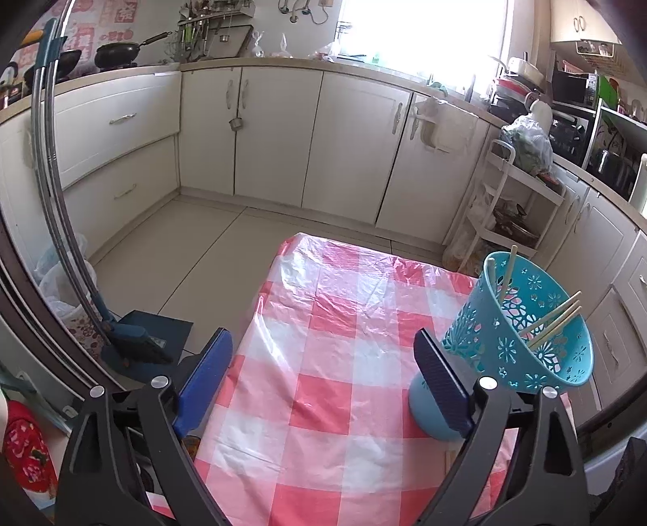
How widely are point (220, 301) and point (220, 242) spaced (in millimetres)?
332

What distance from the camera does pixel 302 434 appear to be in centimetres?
17.9

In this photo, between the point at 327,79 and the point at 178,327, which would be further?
the point at 327,79

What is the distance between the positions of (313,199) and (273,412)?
3.504 ft

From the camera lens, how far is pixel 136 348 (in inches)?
15.97

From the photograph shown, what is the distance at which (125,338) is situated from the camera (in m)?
0.39

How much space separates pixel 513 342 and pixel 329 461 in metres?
0.17

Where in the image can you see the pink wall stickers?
[121, 15]

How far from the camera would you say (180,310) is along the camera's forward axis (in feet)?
2.39

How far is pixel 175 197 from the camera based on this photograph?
1.24 m

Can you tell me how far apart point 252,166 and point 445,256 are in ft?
3.25

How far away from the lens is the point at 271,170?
1.10m

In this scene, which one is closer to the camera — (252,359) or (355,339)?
(252,359)

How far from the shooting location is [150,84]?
0.65 meters

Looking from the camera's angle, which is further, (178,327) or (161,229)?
(161,229)

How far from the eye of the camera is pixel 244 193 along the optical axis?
120.8 cm

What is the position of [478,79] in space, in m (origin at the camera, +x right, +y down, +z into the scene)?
(0.993, -1.165, 1.015)

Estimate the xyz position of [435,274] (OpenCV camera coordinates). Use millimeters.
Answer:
(190, 18, 386)
